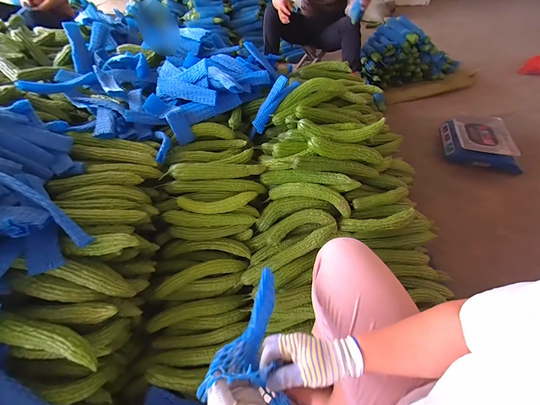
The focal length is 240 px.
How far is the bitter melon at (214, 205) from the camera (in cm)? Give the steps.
Endpoints: (176, 202), (257, 195)
True span ≈ 24.0 cm
Span in the image = sqrt((257 - 176)^2 + (202 - 195)^2) = 81 px
Distance from the camera = focal length * true span / span in the image = 240 * 24.0 / 81 = 71.1 cm
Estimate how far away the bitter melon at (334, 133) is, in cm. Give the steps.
Endpoints: (297, 126), (384, 125)
True span ≈ 26.2 cm
Span in the image = sqrt((384 - 297)^2 + (126 - 125)^2) = 87 px
Distance from the camera = focal length * true span / span in the image = 240 * 26.2 / 87 = 72.3 cm
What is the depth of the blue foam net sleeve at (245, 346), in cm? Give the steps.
Endpoints: (272, 273), (201, 402)
True span ≈ 24.4 cm
Span in the image = sqrt((272 - 201)^2 + (402 - 273)^2) = 147 px
Distance from the camera = focal length * true span / span in the image = 240 * 24.4 / 147 = 39.8 cm
